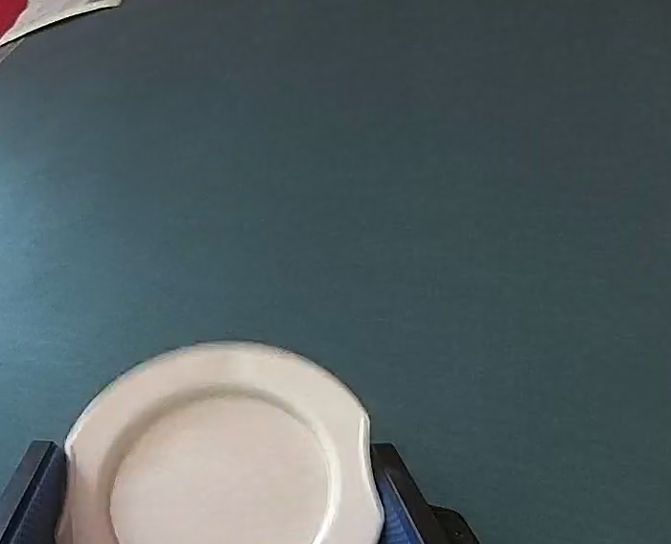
Checking the spot at (587, 65) against the spot at (593, 498), the one with less depth is the spot at (593, 498).
The camera depth at the spot at (665, 412) is 122 millimetres.
Of the spot at (289, 153) and the spot at (173, 507), the one sitting further away is the spot at (289, 153).
Along the viewing axis, the spot at (600, 306) lies beyond the spot at (360, 506) by 48 millimetres.
A string stretched from the spot at (360, 506) to the spot at (587, 65) would measure 201 millimetres.
